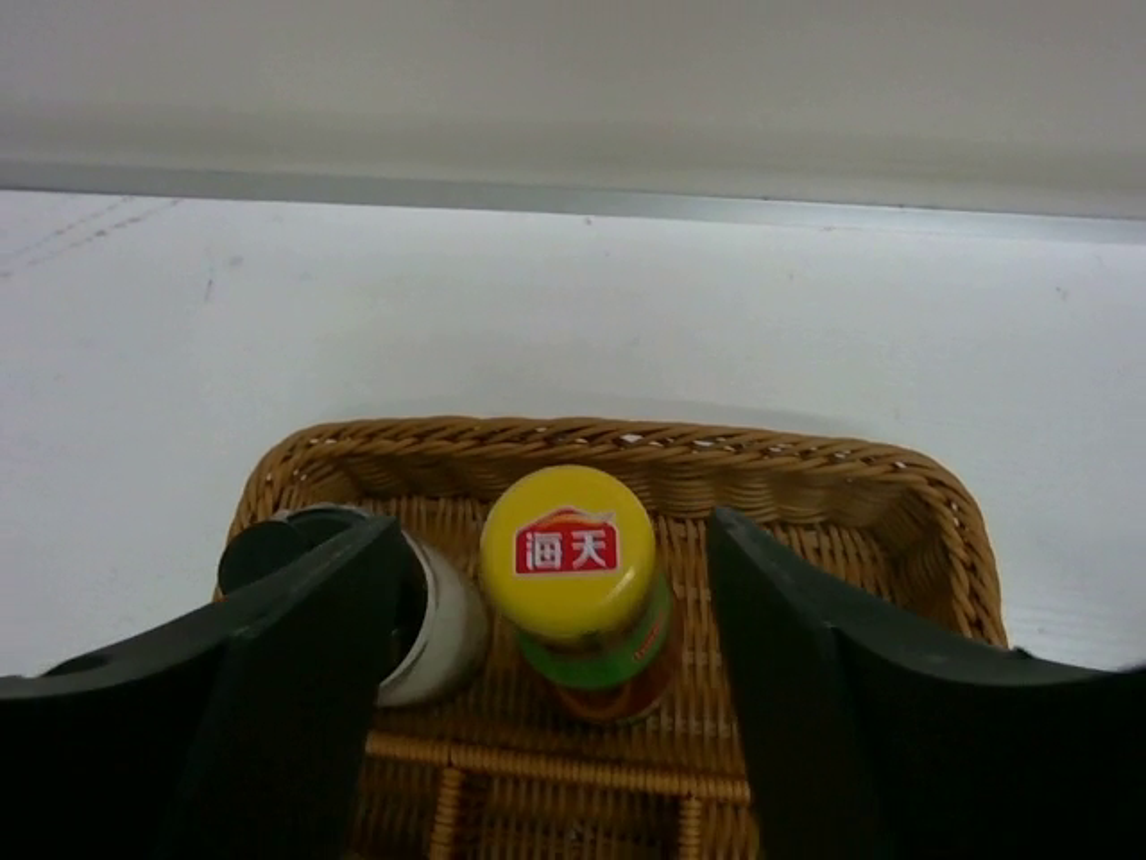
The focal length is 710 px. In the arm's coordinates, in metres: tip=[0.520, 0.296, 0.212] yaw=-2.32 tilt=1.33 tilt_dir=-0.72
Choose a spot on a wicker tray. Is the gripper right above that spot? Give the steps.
Wicker tray: pixel (478, 774)
Spot straight below the gripper: (616, 660)
Gap right in the image ~ -0.046 m
Gap up in the image ~ -0.046 m
Image right, in the arm's axes = (cos(yaw), sin(yaw)) = (cos(-2.32), sin(-2.32)) = (-0.681, -0.732)
Image up, in the arm's axes = (-sin(yaw), cos(yaw)) = (0.732, -0.681)
Move = gap right * image right + gap up * image up = -0.046 * (-0.681, -0.732) + (-0.046) * (0.732, -0.681) = (-0.002, 0.065) m
Target = tip + move = (0.520, 0.296) + (-0.002, 0.065) = (0.518, 0.361) m
Distance to move = sqrt((-0.002)**2 + 0.065**2) = 0.065 m
Lined up (within 0.02 m)? 0.065 >= 0.02, so no
